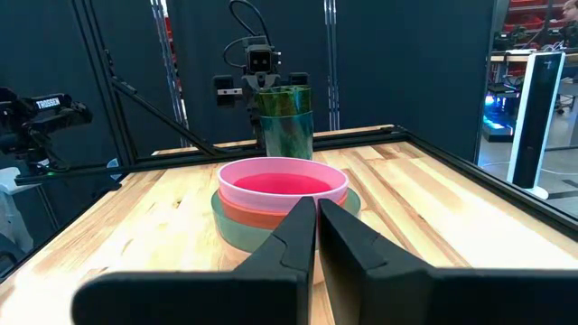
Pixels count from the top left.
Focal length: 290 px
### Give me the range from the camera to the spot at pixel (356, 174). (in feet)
2.0 ft.

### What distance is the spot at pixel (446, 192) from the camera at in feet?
1.6 ft.

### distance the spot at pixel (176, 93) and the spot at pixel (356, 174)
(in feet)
4.4 ft.

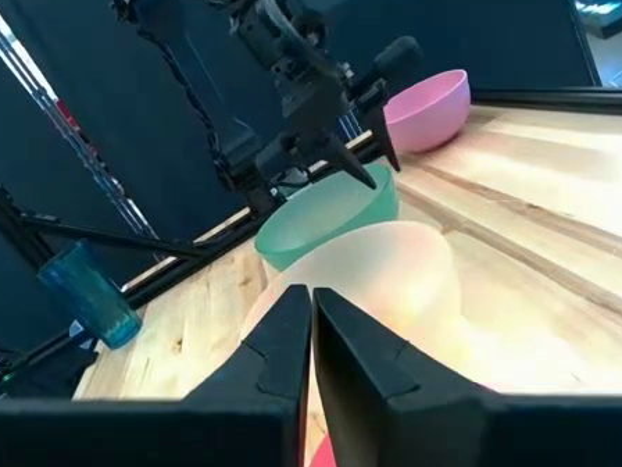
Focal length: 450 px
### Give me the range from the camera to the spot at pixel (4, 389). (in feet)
2.4 ft.

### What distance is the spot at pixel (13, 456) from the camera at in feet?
0.1 ft.

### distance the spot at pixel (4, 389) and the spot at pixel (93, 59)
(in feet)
3.8 ft.

